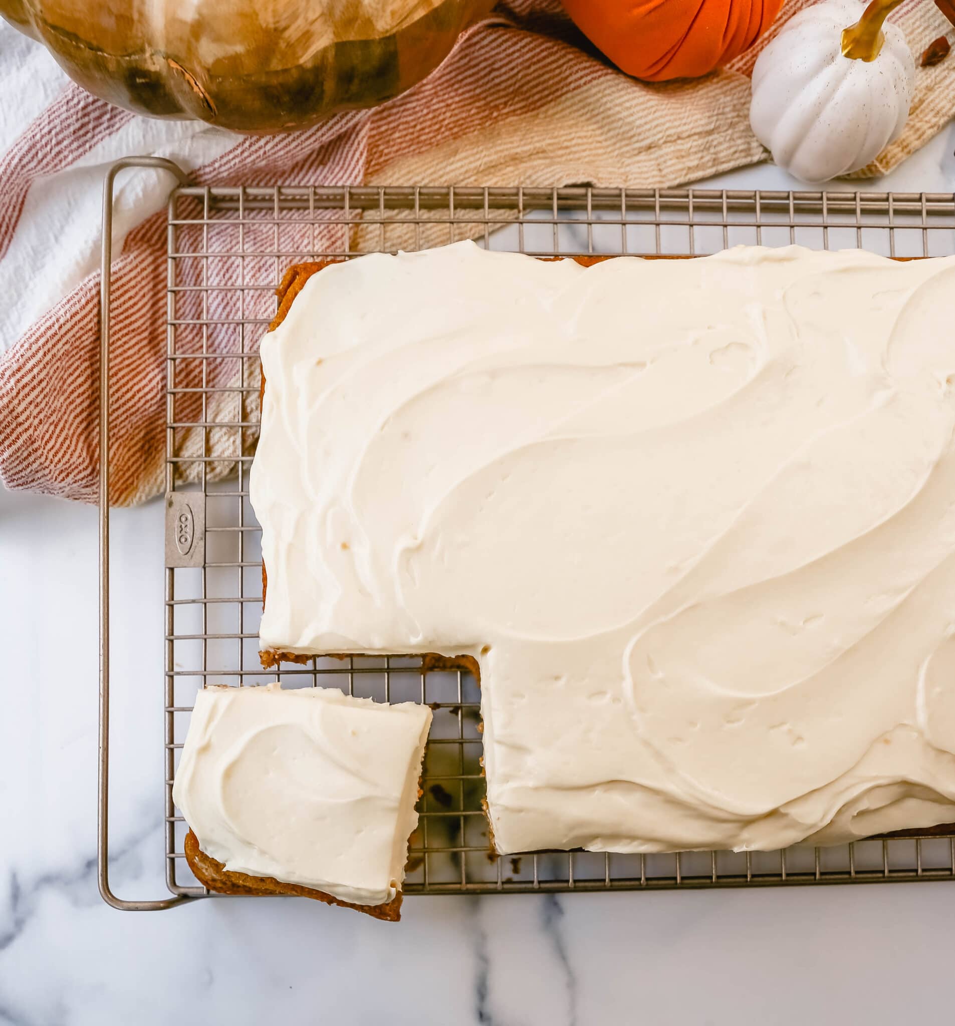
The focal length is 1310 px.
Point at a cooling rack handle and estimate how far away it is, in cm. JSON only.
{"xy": [106, 531], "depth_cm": 53.7}
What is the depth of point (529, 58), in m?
0.558
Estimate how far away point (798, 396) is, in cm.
48.6
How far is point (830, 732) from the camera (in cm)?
47.6
